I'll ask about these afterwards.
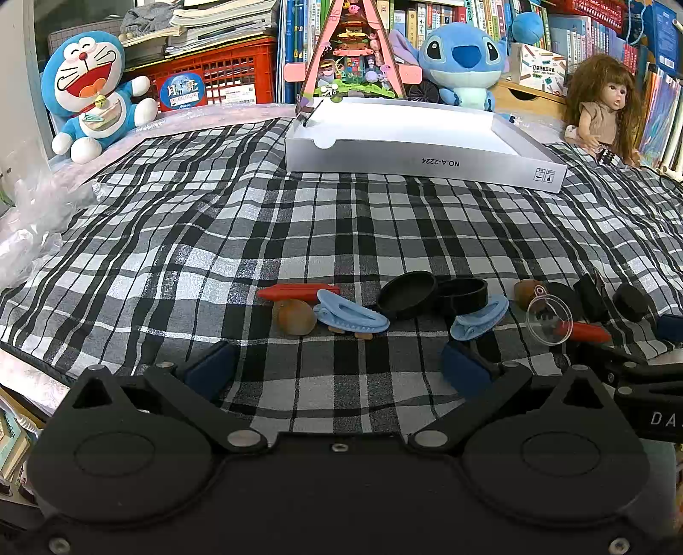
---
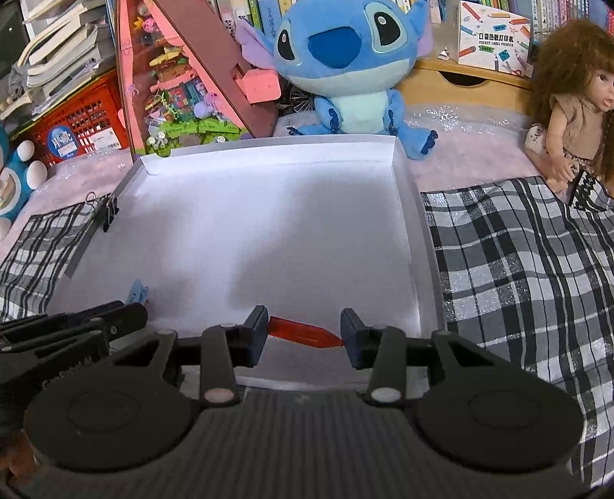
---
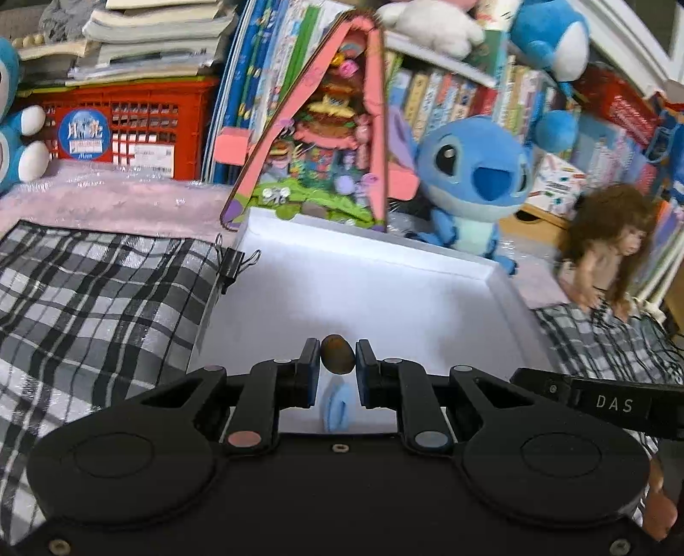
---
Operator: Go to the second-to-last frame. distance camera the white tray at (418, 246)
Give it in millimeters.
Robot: The camera is separated from the white tray at (418, 246) by 190 mm.
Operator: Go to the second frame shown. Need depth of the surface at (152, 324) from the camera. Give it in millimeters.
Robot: The distance from the camera to the surface at (152, 324) comes out to 191 mm.
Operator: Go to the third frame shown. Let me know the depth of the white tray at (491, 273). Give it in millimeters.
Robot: Measured from the camera, the white tray at (491, 273) is 361 mm away.
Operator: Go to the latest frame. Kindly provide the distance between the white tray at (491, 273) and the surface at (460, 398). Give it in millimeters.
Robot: The 3D distance between the white tray at (491, 273) and the surface at (460, 398) comes to 320 mm.
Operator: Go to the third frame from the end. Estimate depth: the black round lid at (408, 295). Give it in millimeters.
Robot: The distance from the camera to the black round lid at (408, 295) is 167 mm.
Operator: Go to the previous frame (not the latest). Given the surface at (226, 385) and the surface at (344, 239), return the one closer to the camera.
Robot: Of the surface at (226, 385) and the surface at (344, 239), nearest the camera position is the surface at (226, 385).
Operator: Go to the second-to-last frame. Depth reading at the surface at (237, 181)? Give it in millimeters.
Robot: The camera sees the surface at (237, 181) at a depth of 277 mm.
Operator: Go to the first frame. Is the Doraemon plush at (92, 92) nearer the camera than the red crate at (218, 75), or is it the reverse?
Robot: Of the Doraemon plush at (92, 92) and the red crate at (218, 75), the one in front from the camera's view is the Doraemon plush.
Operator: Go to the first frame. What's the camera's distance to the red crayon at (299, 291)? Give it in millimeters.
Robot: From the lens, the red crayon at (299, 291) is about 166 mm away.
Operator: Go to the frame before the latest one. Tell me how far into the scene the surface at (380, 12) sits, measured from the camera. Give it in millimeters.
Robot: The surface at (380, 12) lies at roughly 183 mm from the camera.
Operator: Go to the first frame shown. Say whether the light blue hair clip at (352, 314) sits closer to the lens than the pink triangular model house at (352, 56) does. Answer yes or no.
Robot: Yes
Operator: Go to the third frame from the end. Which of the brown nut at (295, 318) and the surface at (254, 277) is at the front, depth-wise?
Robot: Comparing the brown nut at (295, 318) and the surface at (254, 277), the smaller distance from the camera belongs to the brown nut at (295, 318).
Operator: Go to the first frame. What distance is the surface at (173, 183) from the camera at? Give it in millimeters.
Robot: Measured from the camera, the surface at (173, 183) is 291 mm away.
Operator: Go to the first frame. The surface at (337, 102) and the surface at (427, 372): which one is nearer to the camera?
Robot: For the surface at (337, 102) versus the surface at (427, 372), closer to the camera is the surface at (427, 372).
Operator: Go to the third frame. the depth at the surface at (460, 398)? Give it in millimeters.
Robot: In camera coordinates, the surface at (460, 398) has a depth of 81 mm.
